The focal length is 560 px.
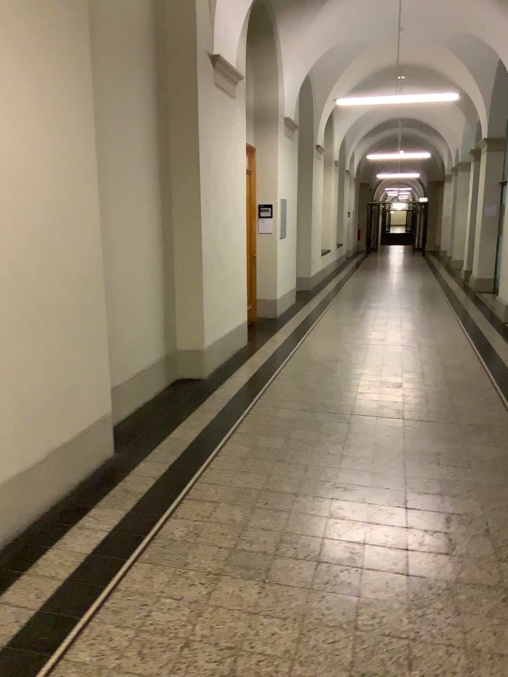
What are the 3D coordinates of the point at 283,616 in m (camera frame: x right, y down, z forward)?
(0.12, 1.13, 2.22)

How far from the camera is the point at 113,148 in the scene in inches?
161

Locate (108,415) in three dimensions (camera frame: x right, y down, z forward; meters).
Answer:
(-0.97, 0.56, 3.77)

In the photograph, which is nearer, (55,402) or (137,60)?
(55,402)

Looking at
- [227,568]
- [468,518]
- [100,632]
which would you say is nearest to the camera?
[100,632]

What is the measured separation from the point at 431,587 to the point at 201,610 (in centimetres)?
98

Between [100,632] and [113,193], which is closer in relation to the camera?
[100,632]

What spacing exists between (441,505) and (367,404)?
5.42 feet

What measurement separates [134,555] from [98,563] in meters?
0.17

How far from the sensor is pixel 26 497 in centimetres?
282

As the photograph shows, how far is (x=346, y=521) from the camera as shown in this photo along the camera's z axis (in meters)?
2.91

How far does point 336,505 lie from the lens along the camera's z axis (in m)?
3.07

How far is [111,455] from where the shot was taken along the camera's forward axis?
371 centimetres

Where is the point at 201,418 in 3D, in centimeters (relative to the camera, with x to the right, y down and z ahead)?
(-40, 67, 434)

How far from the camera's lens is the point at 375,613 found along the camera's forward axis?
223cm

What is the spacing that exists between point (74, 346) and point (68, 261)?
0.49 meters

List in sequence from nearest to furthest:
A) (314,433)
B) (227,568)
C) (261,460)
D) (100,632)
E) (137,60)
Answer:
(100,632) → (227,568) → (261,460) → (314,433) → (137,60)

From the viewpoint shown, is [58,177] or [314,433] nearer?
[58,177]

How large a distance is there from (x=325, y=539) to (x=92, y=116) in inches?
105

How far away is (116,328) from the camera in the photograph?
4.22 metres

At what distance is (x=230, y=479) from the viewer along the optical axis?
339cm

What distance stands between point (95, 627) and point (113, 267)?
8.40 ft

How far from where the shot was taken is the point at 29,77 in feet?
8.89
